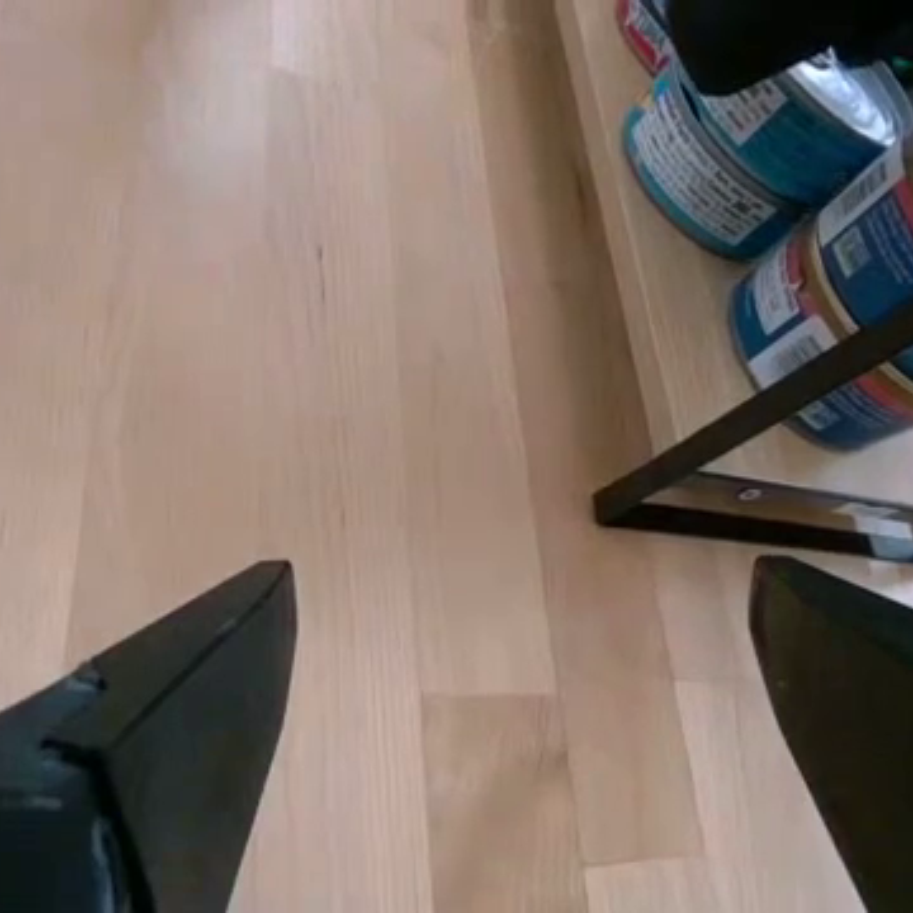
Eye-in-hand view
In the end effector frame, the vertical misalignment between the approach axis and the blue-labelled tin seen at column 810, row 125 is 6.2 cm up.
Ignoring sideways offset, the blue-labelled tin seen at column 810, row 125 is ahead of the fingertips along the gripper's axis by 19.1 cm.
Aligning the TCP with the blue-labelled tin seen at column 810, row 125 requires a shift to the right.
